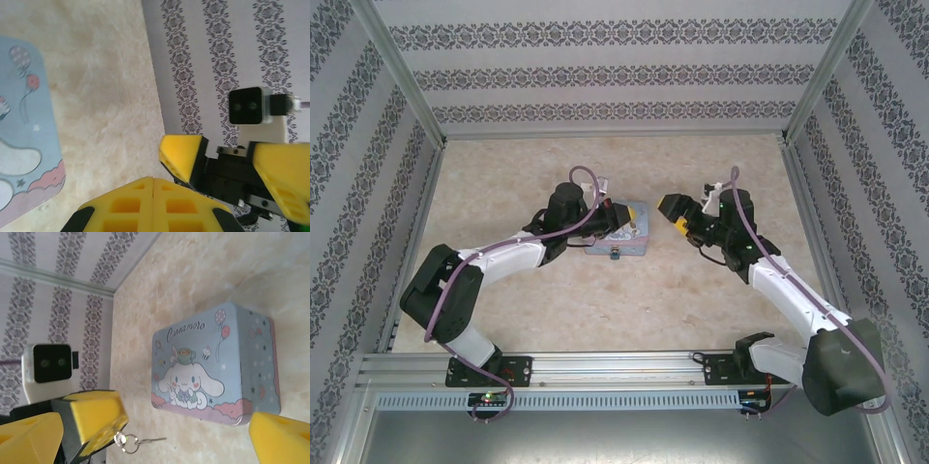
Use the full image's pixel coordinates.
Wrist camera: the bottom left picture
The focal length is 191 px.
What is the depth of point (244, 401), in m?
0.179
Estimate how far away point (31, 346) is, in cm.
19.0
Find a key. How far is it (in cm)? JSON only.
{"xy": [150, 441], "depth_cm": 44.2}
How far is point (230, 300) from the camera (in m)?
0.293
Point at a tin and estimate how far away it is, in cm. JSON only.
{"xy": [218, 363], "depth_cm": 20.6}
